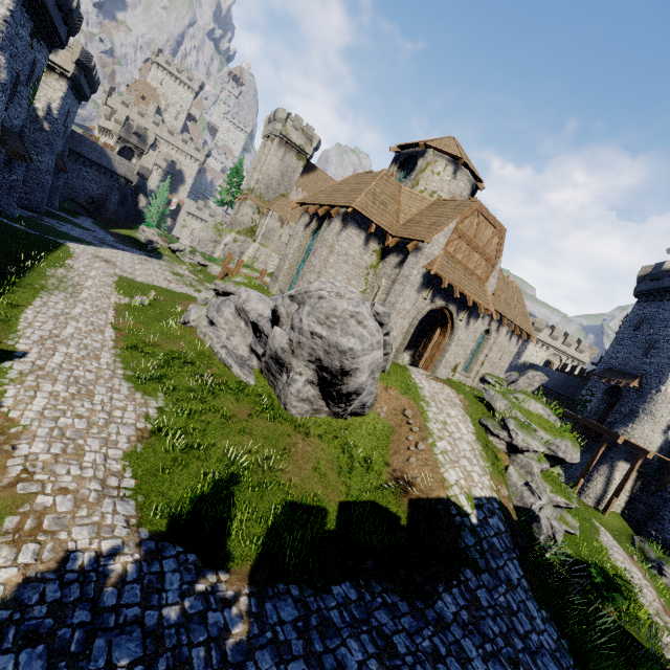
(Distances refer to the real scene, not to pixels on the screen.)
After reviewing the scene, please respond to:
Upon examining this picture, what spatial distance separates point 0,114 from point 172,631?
29.0 meters

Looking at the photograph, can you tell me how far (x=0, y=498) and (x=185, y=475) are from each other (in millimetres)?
3583

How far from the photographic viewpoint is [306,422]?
1336cm

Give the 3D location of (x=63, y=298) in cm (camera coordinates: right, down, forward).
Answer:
(-1287, -171, 1588)

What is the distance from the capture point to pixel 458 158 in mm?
19250

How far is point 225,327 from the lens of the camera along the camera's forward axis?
17500 millimetres

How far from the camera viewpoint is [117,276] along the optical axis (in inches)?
945

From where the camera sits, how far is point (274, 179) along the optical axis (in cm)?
5462

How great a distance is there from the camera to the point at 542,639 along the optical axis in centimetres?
802

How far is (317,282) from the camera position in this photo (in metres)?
13.1

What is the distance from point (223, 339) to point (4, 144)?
69.5 ft

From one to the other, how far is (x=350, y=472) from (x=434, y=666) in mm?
5660

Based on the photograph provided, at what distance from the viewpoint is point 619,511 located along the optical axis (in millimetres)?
26453

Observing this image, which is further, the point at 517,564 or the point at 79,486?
the point at 517,564

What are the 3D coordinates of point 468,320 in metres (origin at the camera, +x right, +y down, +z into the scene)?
(7.84, -0.83, 19.67)

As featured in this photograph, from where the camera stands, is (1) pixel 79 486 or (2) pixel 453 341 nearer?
(1) pixel 79 486

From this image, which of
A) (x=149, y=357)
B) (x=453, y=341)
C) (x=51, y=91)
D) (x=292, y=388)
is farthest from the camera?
(x=51, y=91)

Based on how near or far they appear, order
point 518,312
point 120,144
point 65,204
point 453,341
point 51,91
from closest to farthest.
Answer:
point 453,341 → point 518,312 → point 51,91 → point 65,204 → point 120,144

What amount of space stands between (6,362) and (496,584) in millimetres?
14969

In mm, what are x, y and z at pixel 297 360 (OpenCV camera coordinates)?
(-1442, 995, 13000)

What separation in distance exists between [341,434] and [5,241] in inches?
940

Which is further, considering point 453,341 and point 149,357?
point 453,341

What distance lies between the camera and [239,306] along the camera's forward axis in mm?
16953
